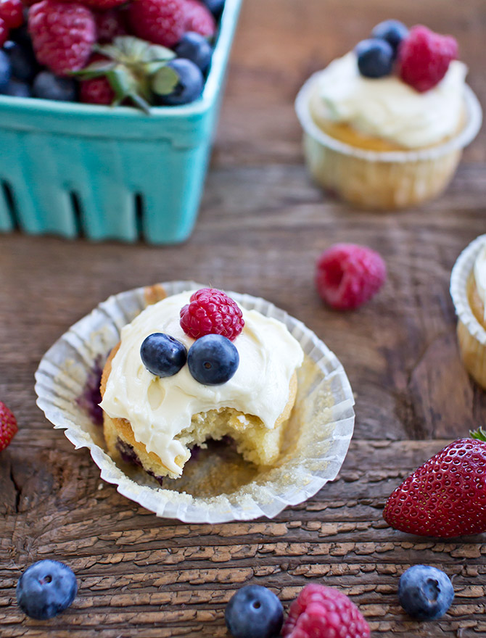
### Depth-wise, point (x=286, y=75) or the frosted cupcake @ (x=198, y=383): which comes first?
frosted cupcake @ (x=198, y=383)

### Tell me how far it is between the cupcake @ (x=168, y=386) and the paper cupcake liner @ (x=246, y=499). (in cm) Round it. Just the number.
4

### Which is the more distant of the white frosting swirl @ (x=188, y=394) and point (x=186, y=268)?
point (x=186, y=268)

